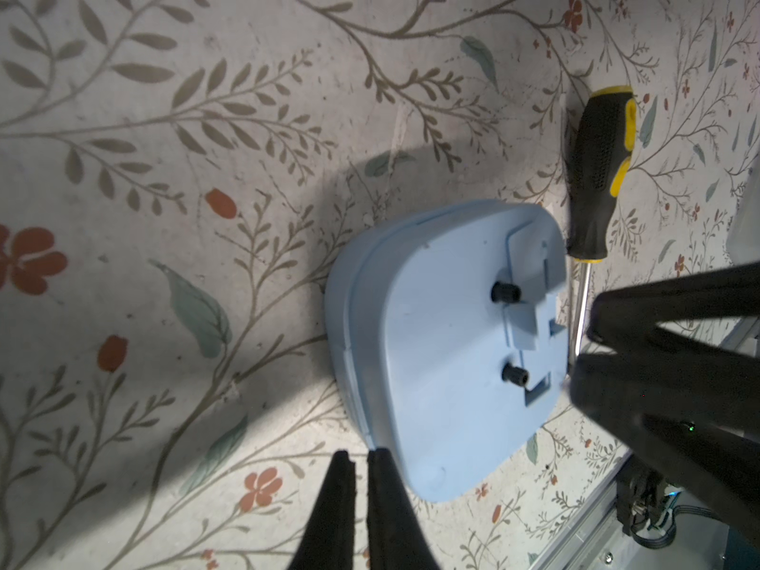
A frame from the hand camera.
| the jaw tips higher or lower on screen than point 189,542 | higher |
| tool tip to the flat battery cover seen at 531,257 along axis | 3.5 cm |
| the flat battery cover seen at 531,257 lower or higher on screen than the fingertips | higher |
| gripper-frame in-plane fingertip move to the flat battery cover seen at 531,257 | 5.7 cm to the right, 4.9 cm up |
